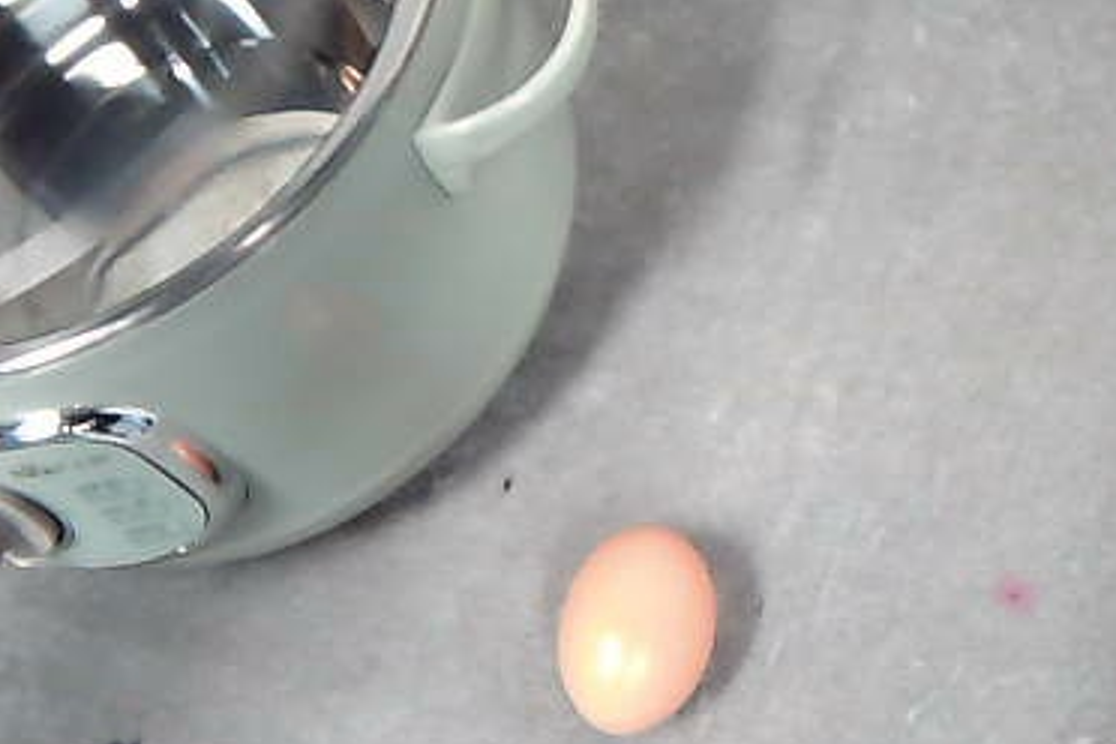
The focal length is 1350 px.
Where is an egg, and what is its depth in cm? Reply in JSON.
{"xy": [637, 628], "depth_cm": 36.1}
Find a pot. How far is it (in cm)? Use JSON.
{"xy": [382, 310], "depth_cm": 35.4}
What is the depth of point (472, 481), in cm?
43.1
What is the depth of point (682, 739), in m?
0.38
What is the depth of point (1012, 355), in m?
0.40
